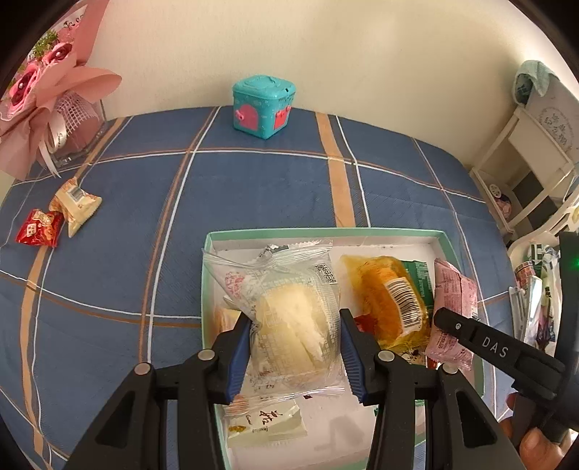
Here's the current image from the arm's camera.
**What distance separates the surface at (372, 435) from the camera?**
About 151 mm.

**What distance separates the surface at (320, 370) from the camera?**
About 98 mm.

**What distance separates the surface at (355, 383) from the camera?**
About 73 mm.

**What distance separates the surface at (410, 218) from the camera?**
About 285 mm.

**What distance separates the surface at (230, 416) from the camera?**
About 134 mm.

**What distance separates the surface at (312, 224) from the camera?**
About 250 mm.

